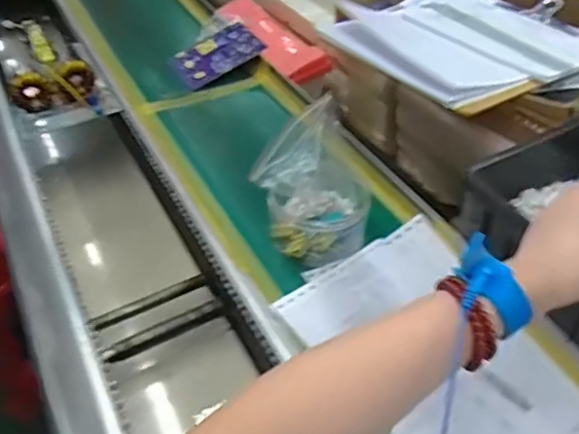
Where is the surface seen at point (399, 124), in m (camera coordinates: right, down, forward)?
(0.151, -0.127, 0.814)

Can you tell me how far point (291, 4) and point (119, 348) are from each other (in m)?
0.595

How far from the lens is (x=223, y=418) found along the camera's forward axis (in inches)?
12.25

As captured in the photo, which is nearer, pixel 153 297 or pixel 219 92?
pixel 153 297

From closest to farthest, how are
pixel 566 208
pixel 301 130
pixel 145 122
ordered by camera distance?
pixel 566 208 → pixel 301 130 → pixel 145 122

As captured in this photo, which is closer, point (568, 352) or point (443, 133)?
point (568, 352)

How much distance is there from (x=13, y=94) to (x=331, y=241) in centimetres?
47.8

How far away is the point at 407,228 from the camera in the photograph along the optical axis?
0.605m

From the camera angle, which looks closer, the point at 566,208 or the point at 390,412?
the point at 390,412

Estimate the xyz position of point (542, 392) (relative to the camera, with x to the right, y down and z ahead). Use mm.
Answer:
(199, 137, 479)

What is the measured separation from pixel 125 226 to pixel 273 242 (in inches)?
11.06

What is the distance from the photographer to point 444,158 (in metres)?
0.745

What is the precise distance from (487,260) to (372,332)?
7.9 centimetres

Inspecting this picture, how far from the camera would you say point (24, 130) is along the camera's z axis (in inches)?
31.24

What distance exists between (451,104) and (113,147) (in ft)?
1.953

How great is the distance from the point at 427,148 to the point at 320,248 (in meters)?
0.266

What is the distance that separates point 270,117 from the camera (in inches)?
28.47

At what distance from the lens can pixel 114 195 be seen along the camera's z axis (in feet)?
2.641

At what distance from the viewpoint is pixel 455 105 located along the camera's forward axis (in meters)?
0.562

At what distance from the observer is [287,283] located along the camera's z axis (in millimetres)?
578

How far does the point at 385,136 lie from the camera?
0.839 meters

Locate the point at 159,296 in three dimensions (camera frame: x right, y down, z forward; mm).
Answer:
(-142, 87, 672)

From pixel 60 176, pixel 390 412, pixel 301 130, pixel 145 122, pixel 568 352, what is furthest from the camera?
pixel 60 176
